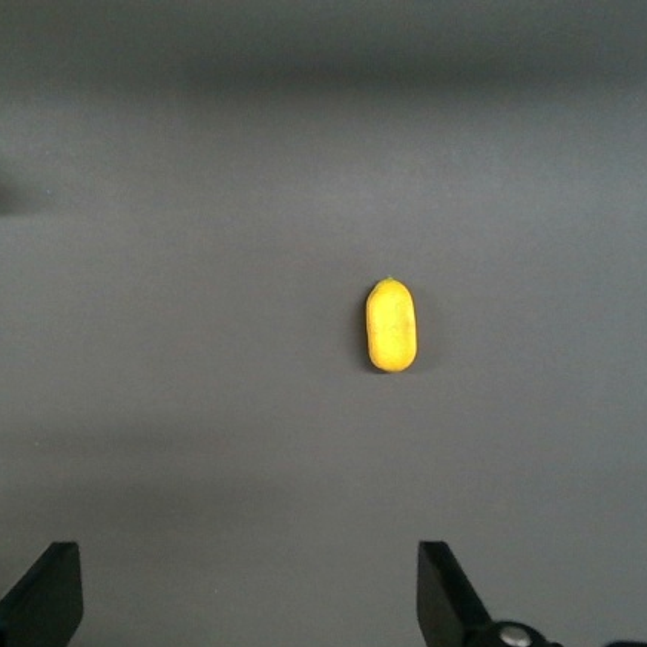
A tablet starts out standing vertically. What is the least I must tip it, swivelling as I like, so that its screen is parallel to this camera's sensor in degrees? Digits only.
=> 83
